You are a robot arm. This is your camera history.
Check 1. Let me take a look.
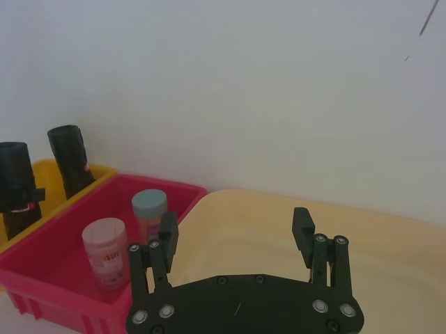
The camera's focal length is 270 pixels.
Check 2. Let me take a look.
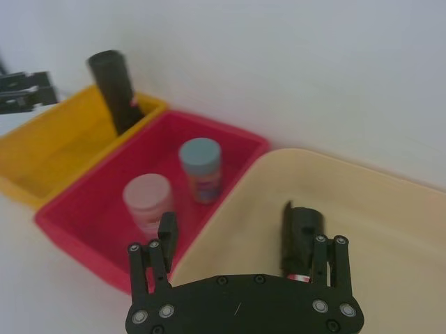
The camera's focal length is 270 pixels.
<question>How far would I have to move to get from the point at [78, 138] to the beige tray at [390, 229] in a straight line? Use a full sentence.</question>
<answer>From the point at [78, 138] to the beige tray at [390, 229] it is 51.3 centimetres.</answer>
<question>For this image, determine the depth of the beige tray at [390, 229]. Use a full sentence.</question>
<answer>The distance between the lens and the beige tray at [390, 229] is 32.3 centimetres.</answer>
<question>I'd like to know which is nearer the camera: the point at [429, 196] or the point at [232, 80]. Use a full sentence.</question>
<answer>Out of the point at [429, 196] and the point at [232, 80], closest to the camera is the point at [429, 196].</answer>
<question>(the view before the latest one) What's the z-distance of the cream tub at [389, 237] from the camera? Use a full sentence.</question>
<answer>Looking through the camera, the cream tub at [389, 237] is about 37.2 centimetres away.</answer>
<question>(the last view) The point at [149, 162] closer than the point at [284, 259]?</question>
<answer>no</answer>
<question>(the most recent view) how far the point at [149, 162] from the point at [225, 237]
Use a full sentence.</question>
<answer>distance from the point at [149, 162] to the point at [225, 237] is roughly 18.5 centimetres</answer>
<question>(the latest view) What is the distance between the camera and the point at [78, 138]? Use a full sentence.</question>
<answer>From the look of it, the point at [78, 138] is 49.9 centimetres from the camera.</answer>
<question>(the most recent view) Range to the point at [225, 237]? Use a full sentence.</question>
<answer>The point at [225, 237] has a depth from the camera of 31.1 centimetres.</answer>
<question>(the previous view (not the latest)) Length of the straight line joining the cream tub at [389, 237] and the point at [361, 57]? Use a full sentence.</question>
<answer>The point at [361, 57] lies at a distance from the cream tub at [389, 237] of about 24.2 centimetres.</answer>
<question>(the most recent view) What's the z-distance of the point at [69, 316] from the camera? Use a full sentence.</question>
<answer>Seen from the camera, the point at [69, 316] lies at a depth of 29.1 centimetres.</answer>
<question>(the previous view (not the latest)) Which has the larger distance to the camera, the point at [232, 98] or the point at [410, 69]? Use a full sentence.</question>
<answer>Between the point at [232, 98] and the point at [410, 69], the one lying at greater depth is the point at [232, 98].</answer>
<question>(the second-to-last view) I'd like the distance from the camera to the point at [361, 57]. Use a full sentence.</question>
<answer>From the look of it, the point at [361, 57] is 30.5 centimetres from the camera.</answer>
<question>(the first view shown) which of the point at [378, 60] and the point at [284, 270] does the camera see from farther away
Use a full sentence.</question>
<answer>Of the point at [378, 60] and the point at [284, 270], the more remote from the camera is the point at [284, 270].</answer>
